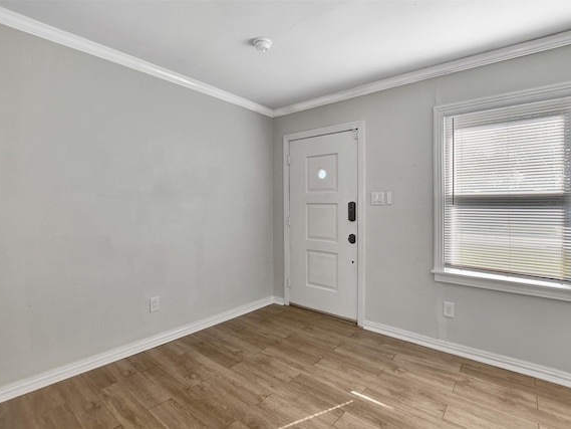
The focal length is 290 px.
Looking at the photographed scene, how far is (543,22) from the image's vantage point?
75.9 inches

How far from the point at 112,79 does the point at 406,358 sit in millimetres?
3358

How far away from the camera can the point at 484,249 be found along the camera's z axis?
2429 mm

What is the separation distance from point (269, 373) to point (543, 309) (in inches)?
83.1

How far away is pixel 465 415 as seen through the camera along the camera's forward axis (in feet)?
5.87

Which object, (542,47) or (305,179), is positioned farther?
(305,179)

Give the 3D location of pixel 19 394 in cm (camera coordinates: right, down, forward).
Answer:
(-177, 120, 198)

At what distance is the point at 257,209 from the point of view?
12.1 feet

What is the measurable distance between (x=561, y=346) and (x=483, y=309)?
0.50m

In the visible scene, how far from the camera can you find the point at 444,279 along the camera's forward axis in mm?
2554

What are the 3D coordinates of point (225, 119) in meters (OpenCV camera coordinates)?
(-0.67, -1.06, 3.28)

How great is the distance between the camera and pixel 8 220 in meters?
1.96

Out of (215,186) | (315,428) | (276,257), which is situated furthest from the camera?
(276,257)

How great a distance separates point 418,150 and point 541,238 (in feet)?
3.81

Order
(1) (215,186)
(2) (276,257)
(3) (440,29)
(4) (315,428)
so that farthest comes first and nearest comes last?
(2) (276,257) > (1) (215,186) > (3) (440,29) > (4) (315,428)

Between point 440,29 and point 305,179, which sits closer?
point 440,29

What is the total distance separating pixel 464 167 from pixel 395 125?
2.41 feet

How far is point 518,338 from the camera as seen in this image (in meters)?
2.24

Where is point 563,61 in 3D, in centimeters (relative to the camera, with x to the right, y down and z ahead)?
(200, -110, 207)

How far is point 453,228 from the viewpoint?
101 inches

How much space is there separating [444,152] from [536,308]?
1.41m

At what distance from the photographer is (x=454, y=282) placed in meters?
2.50

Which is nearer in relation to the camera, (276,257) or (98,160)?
(98,160)
